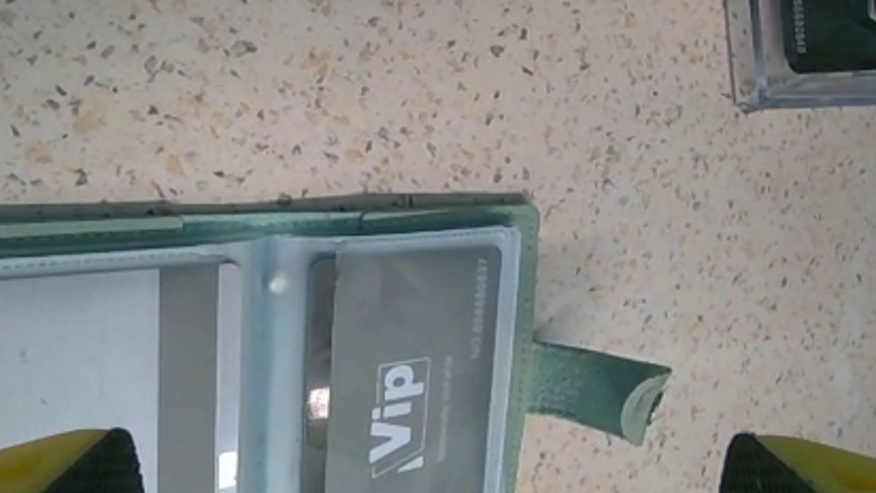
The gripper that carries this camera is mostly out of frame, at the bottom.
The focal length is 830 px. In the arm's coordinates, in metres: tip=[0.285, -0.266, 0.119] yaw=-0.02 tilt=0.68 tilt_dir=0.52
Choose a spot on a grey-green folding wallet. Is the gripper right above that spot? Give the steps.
Grey-green folding wallet: at (326, 368)
Spot straight below the gripper: (168, 279)
Offset right in the image ≈ 0.035 m
Offset up in the image ≈ -0.026 m
Image right, in the arm's axes = (cos(yaw), sin(yaw)) = (cos(-0.02), sin(-0.02)) = (1.000, -0.020)
Image up, in the arm's axes = (-sin(yaw), cos(yaw)) = (0.020, 1.000)
Move = offset right · image right + offset up · image up = 0.035 · (1.000, -0.020) + (-0.026) · (0.020, 1.000) = (0.034, -0.027) m
New position = tip + move = (0.285, -0.266) + (0.034, -0.027) = (0.319, -0.293) m
Distance to move = √(0.034² + (-0.027)²) = 0.043 m
Lined up (within 0.02 m)? 0.043 ≥ 0.02, so no
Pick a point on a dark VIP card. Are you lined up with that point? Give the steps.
Dark VIP card: at (398, 321)
Spot straight below the gripper: (168, 279)
Offset right in the image ≈ 0.054 m
Offset up in the image ≈ -0.019 m
Image right, in the arm's axes = (cos(yaw), sin(yaw)) = (cos(-0.02), sin(-0.02)) = (1.000, -0.020)
Image up, in the arm's axes = (-sin(yaw), cos(yaw)) = (0.020, 1.000)
Move = offset right · image right + offset up · image up = 0.054 · (1.000, -0.020) + (-0.019) · (0.020, 1.000) = (0.054, -0.020) m
New position = tip + move = (0.285, -0.266) + (0.054, -0.020) = (0.339, -0.286) m
Distance to move = √(0.054² + (-0.020)²) = 0.058 m
Lined up (within 0.02 m)? 0.058 ≥ 0.02, so no
